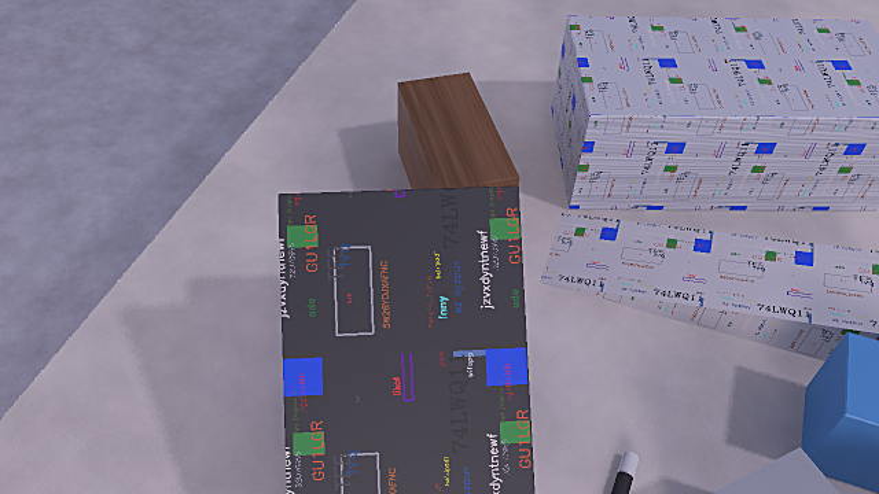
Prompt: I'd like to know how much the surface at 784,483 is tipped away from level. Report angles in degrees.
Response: Approximately 0°

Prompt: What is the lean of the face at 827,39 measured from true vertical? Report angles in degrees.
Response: Approximately 90°

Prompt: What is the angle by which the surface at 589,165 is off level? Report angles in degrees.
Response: Approximately 90°

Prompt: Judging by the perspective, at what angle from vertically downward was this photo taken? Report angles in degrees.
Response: Approximately 41°

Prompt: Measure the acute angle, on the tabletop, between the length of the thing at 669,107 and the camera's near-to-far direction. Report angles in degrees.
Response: Approximately 87°

